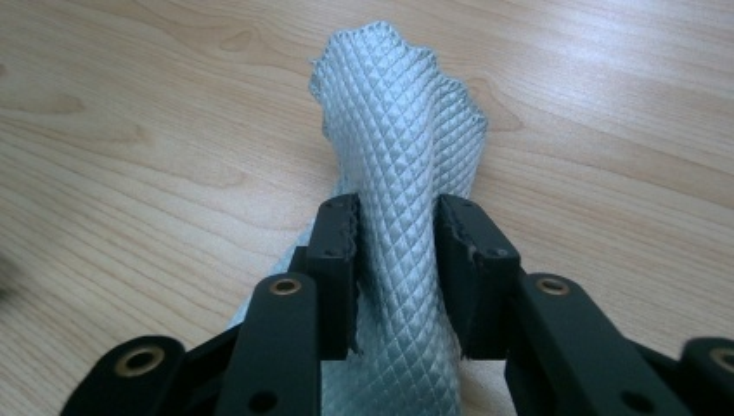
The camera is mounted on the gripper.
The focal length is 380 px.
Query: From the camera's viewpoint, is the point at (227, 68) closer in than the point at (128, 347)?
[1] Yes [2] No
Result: 2
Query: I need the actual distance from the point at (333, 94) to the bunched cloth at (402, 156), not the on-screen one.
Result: 2.4 centimeters.
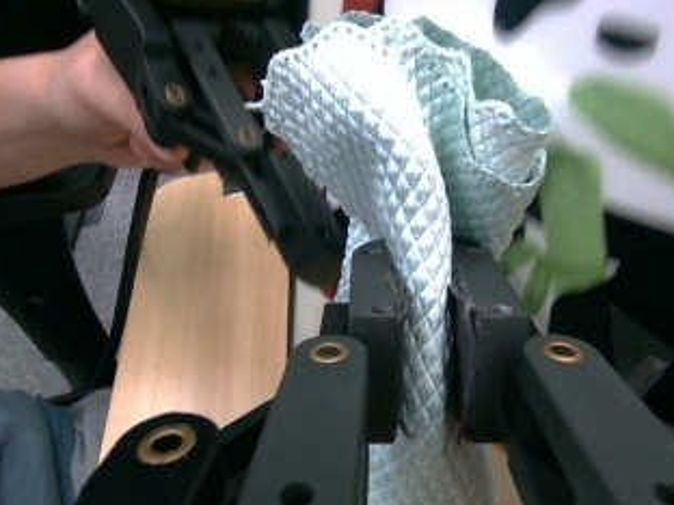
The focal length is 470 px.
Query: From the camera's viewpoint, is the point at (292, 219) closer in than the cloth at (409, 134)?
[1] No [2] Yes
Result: 1
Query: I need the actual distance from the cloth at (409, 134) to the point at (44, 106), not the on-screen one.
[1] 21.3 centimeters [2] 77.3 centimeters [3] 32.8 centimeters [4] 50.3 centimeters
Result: 1
